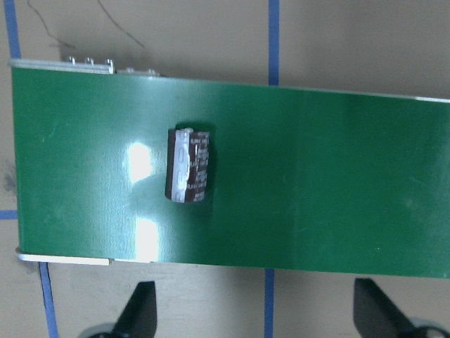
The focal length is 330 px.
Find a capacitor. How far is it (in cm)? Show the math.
Location: (188, 155)
Edges: (185, 202), (189, 128)
Span in pixels = sqrt((189 - 185)^2 + (202 - 128)^2) = 74 px
Real span: about 5.5 cm
Depth = focal length * real span / span in pixels = 330 * 5.5 / 74 = 24.5 cm
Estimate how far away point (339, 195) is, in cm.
26.5
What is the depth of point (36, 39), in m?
0.303
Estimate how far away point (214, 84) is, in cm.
24.8
